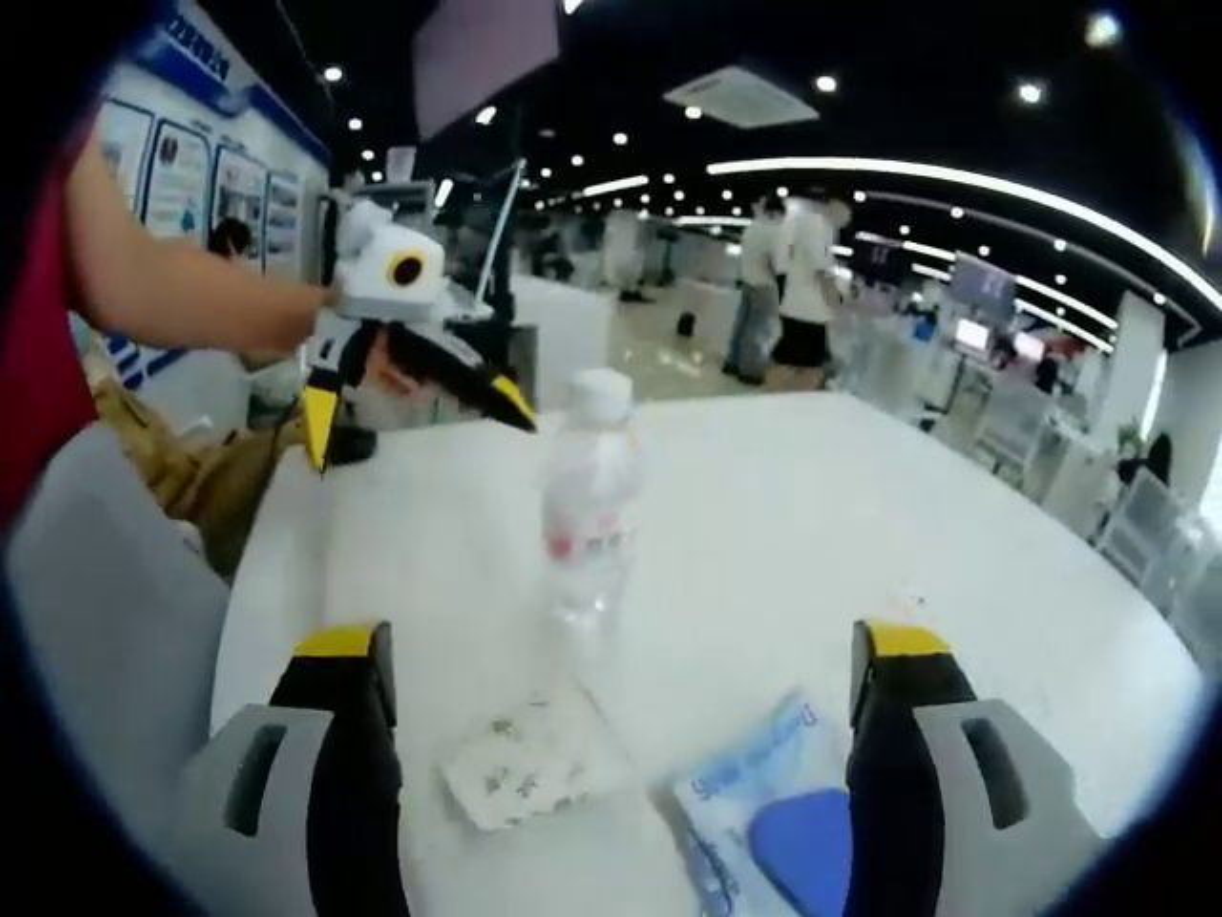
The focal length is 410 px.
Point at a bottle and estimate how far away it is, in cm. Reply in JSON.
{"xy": [592, 486], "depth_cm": 21.7}
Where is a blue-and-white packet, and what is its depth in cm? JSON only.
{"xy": [787, 755], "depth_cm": 16.6}
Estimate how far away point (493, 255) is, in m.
0.528
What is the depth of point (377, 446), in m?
0.458
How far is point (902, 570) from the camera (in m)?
0.344
